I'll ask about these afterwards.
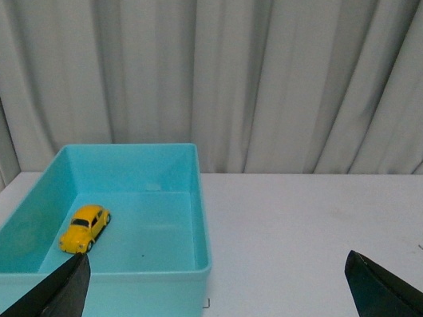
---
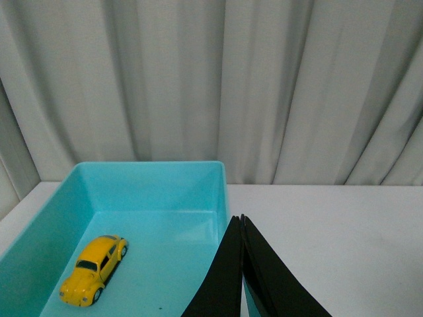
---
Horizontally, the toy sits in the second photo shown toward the left.
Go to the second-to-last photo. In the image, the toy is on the left.
